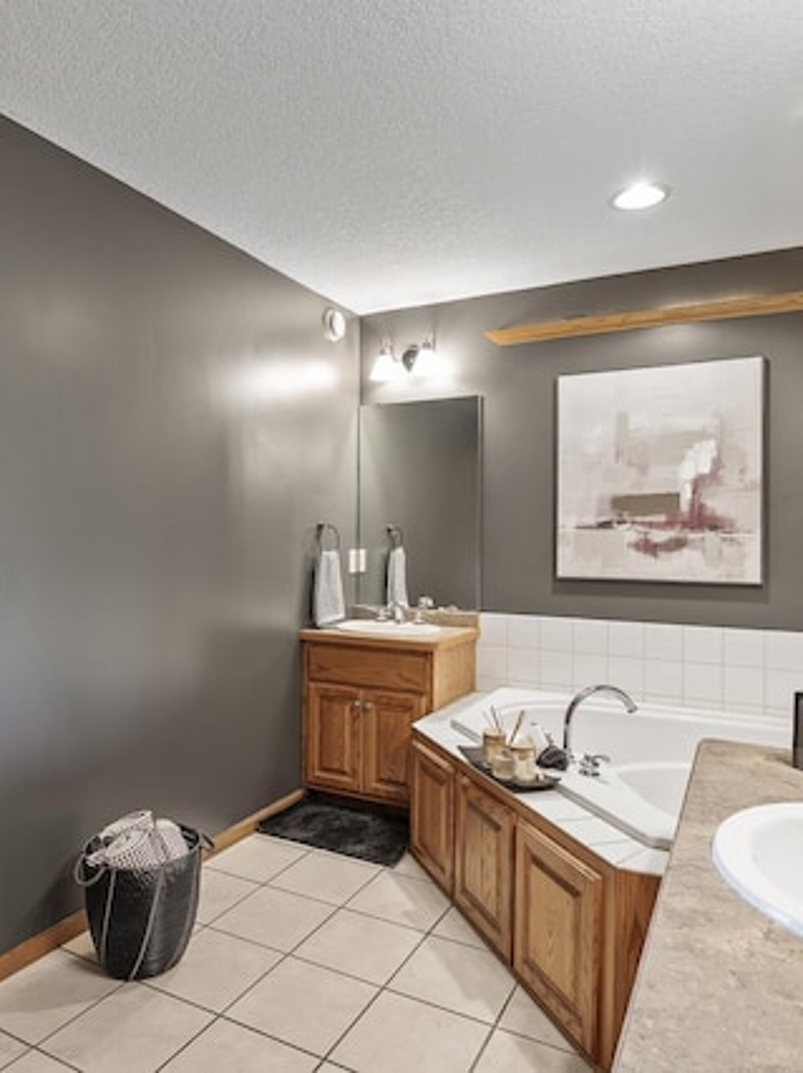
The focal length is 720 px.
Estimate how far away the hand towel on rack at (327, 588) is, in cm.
367.6
